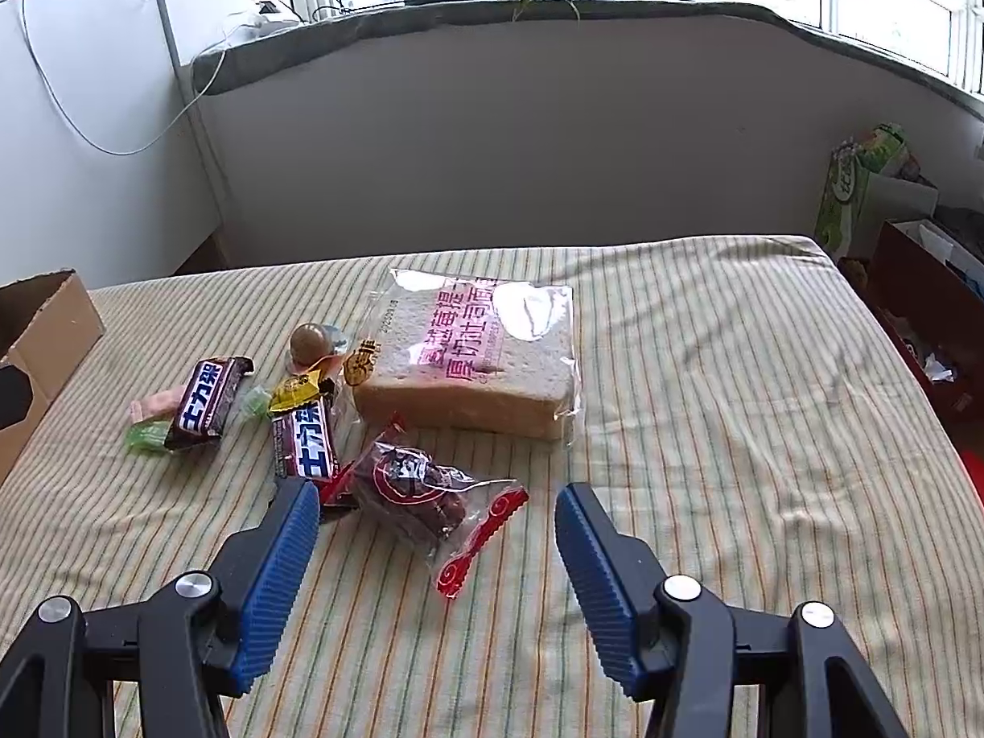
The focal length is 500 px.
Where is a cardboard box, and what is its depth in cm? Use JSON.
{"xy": [38, 324], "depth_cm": 28.4}
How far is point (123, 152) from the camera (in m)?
0.580
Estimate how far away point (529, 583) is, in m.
0.175
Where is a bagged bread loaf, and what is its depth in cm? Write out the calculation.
Location: (450, 350)
Opposite edges: (356, 343), (575, 364)
Apparent size = √((575 − 356)² + (364 − 343)²) = 220 px
Physical size ≈ 10.6 cm
Distance = focal length × physical size ÷ apparent size = 500 × 10.6 ÷ 220 = 24.1 cm
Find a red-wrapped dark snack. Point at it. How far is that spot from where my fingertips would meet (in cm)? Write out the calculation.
Where the fingertips would meet: pixel (436, 499), depth ≈ 12.9 cm
Red-wrapped dark snack: pixel (445, 509), depth ≈ 18.4 cm
Forward = object depth − fingertip depth = 18.4 − 12.9 = 5.5 cm
Right of the fingertips ≈ 0.4 cm
Down from the fingertips ≈ 1.9 cm
Straight-line distance = √(forward² + right² + down²) = √(5.5² + 0.4² + 1.9²) = 5.8 cm
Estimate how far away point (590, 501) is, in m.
0.101
